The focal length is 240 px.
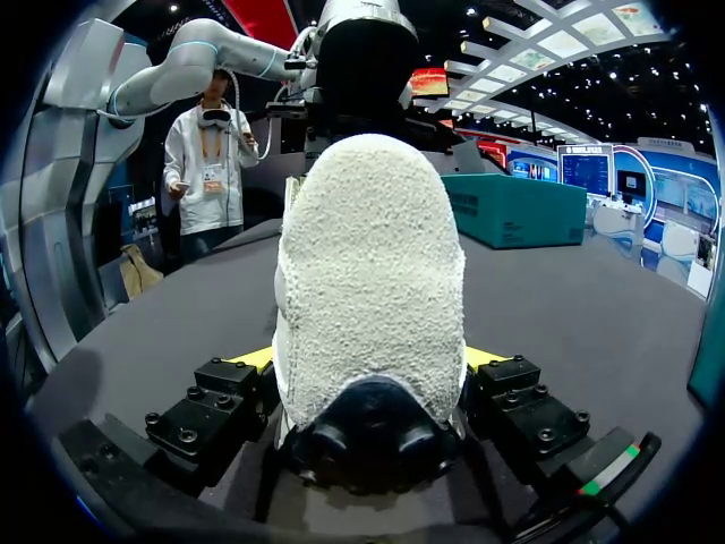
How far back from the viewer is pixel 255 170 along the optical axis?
2.364 metres

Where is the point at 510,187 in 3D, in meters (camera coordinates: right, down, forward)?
(0.259, -0.133, 0.368)

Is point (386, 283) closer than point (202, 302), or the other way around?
point (386, 283)

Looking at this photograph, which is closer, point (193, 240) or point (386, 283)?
point (386, 283)

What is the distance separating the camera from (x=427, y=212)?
68 mm

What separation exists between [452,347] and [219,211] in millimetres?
1170

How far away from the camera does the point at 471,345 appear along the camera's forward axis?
166mm

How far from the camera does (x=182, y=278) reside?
323 mm

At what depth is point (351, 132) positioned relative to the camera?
169 mm

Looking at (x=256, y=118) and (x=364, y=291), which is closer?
(x=364, y=291)

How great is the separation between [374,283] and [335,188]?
29mm

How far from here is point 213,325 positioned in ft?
0.646

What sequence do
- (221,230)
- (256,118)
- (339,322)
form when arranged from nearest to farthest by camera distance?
(339,322), (221,230), (256,118)

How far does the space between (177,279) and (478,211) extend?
592mm

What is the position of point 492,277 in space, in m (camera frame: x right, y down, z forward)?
(0.165, 0.022, 0.288)

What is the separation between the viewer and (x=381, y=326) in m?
0.062

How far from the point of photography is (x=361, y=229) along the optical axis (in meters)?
0.066

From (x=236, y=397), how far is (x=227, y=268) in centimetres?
36.9

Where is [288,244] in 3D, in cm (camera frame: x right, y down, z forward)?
(-2.4, -0.5, 6.9)

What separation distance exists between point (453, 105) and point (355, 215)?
24.425 feet

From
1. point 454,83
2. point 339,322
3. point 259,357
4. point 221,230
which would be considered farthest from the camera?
point 454,83

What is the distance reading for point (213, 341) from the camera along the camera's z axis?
17.2 cm

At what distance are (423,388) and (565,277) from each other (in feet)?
1.113
